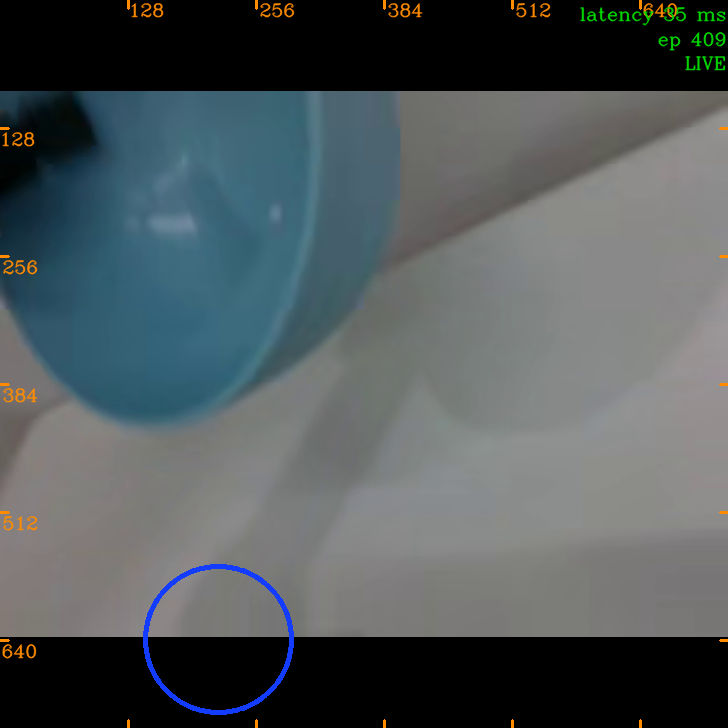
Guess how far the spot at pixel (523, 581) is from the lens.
approximately 0.290 m
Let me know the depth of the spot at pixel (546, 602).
approximately 0.279 m
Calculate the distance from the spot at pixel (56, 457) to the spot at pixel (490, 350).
approximately 0.486 m
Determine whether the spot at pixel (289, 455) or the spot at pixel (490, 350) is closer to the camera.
the spot at pixel (490, 350)
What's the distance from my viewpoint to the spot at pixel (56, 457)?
approximately 0.663 m
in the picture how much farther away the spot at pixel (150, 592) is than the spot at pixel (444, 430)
approximately 0.109 m
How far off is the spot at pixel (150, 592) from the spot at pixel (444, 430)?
approximately 0.244 m
